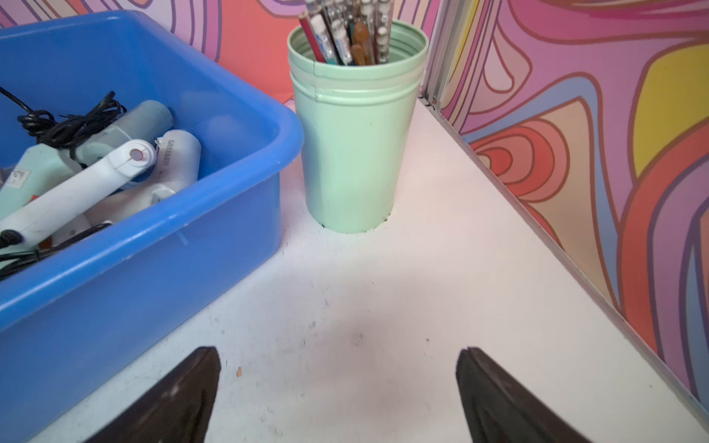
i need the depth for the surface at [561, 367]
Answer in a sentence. Looking through the camera, the surface at [561, 367] is about 7.7 in away.
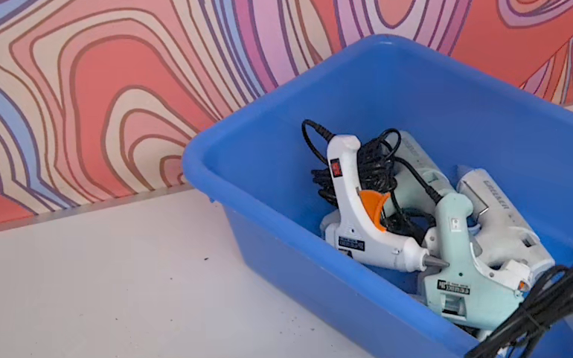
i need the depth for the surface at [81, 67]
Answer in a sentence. Looking through the camera, the surface at [81, 67] is about 21.5 in away.
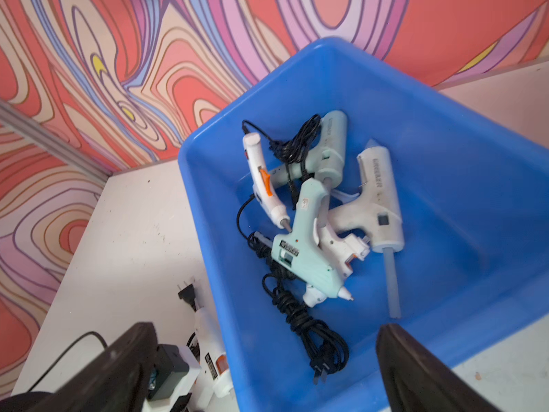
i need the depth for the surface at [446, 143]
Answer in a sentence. Looking through the camera, the surface at [446, 143] is about 9.8 in away.
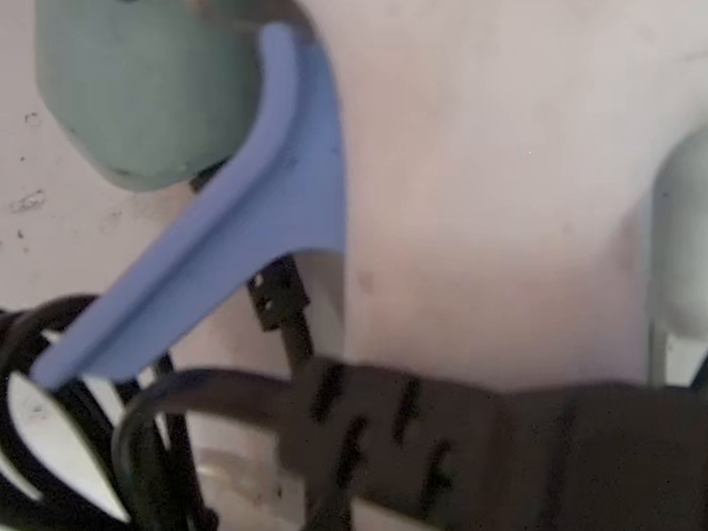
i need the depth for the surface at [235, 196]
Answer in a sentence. Looking through the camera, the surface at [235, 196] is about 3.5 in away.
